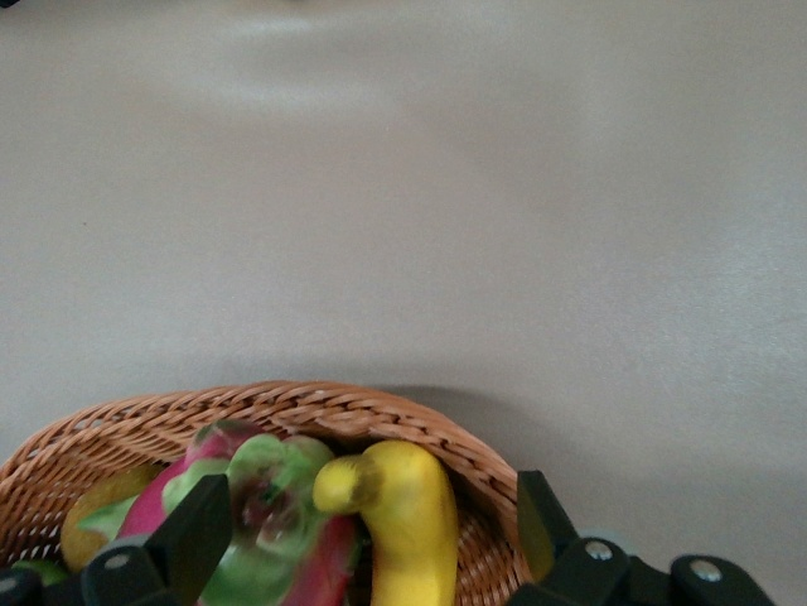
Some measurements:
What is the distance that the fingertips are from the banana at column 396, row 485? 2.3 centimetres.
